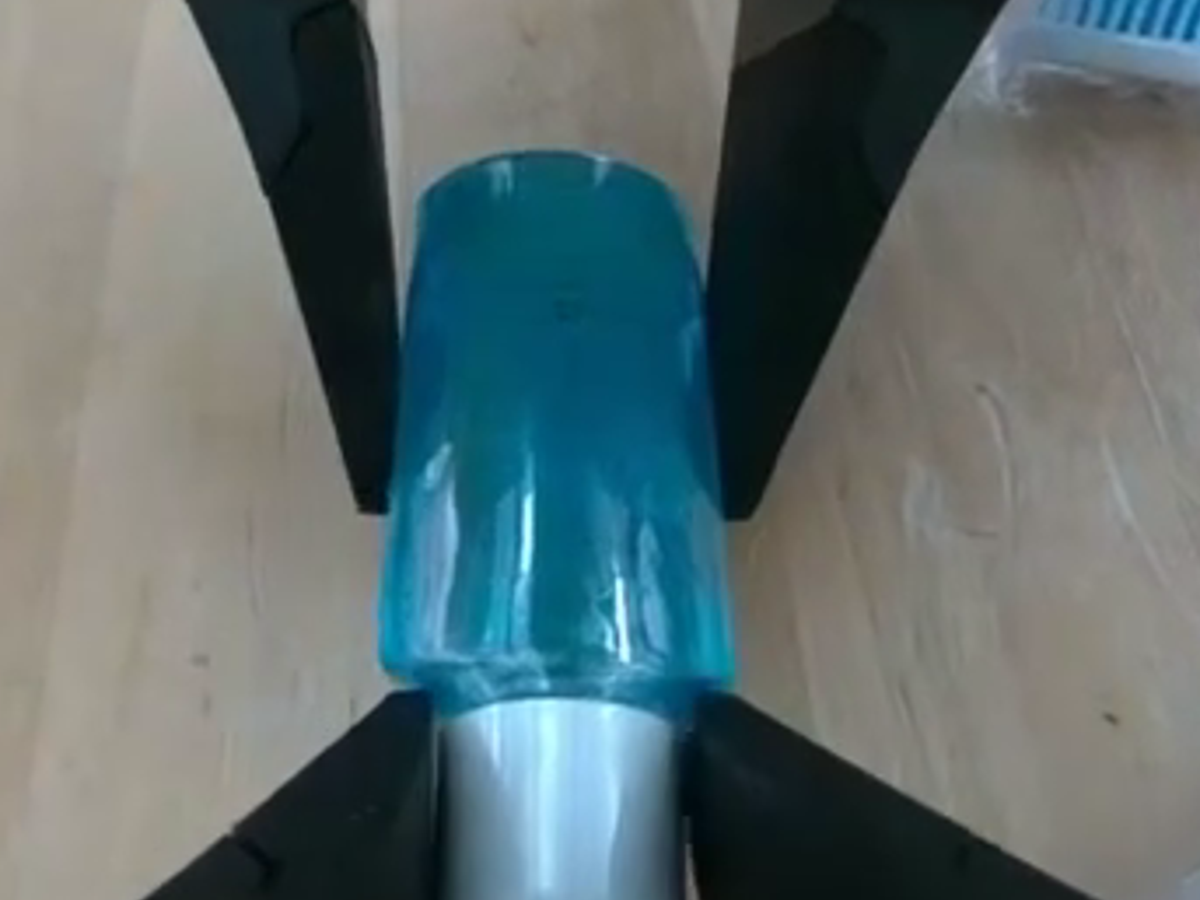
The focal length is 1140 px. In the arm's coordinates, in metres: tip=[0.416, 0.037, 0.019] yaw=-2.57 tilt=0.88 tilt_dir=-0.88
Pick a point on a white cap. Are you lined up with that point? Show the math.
White cap: at (561, 821)
Where the gripper would land if lowered vertically: (555, 731)
Gap right in the picture ≈ 0.001 m
Gap up in the picture ≈ -0.013 m
Picture right, in the arm's axes = (cos(yaw), sin(yaw)) = (cos(-2.57), sin(-2.57)) = (-0.841, -0.541)
Picture up, in the arm's axes = (-sin(yaw), cos(yaw)) = (0.541, -0.841)
Move = gap right * picture right + gap up * picture up = 0.001 * (-0.841, -0.541) + (-0.013) * (0.541, -0.841) = (-0.008, 0.010) m
New position = tip + move = (0.416, 0.037) + (-0.008, 0.010) = (0.408, 0.047) m
Distance to move = sqrt((-0.008)^2 + 0.010^2) = 0.013 m
Lined up (within 0.02 m)? 0.013 < 0.02, so yes
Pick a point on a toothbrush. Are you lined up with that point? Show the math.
Toothbrush: at (1145, 15)
Where the gripper would land if lowered vertically: (555, 731)
Gap right in the picture ≈ 0.084 m
Gap up in the picture ≈ 0.097 m
Picture right, in the arm's axes = (cos(yaw), sin(yaw)) = (cos(-2.57), sin(-2.57)) = (-0.841, -0.541)
Picture up, in the arm's axes = (-sin(yaw), cos(yaw)) = (0.541, -0.841)
Move = gap right * picture right + gap up * picture up = 0.084 * (-0.841, -0.541) + 0.097 * (0.541, -0.841) = (-0.018, -0.127) m
New position = tip + move = (0.416, 0.037) + (-0.018, -0.127) = (0.398, -0.090) m
Distance to move = sqrt((-0.018)^2 + (-0.127)^2) = 0.128 m
Lined up (within 0.02 m)? 0.128 >= 0.02, so no
